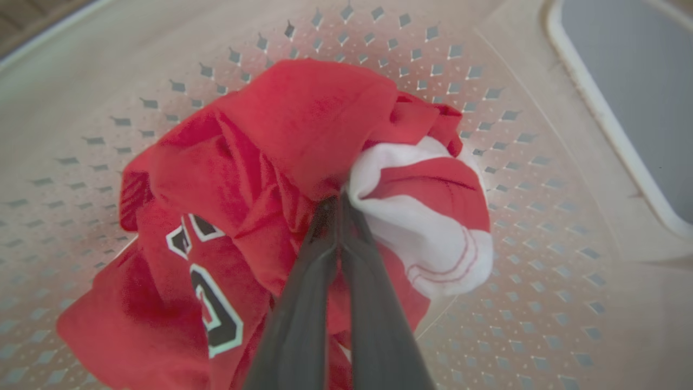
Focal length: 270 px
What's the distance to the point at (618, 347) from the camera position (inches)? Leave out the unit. 4.7
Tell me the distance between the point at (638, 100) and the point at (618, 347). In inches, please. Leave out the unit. 10.5
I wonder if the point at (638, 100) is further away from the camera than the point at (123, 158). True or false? True
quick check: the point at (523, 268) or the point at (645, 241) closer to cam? point at (645, 241)
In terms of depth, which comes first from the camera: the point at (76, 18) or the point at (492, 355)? point at (76, 18)
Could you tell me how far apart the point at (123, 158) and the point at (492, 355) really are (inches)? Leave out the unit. 9.3
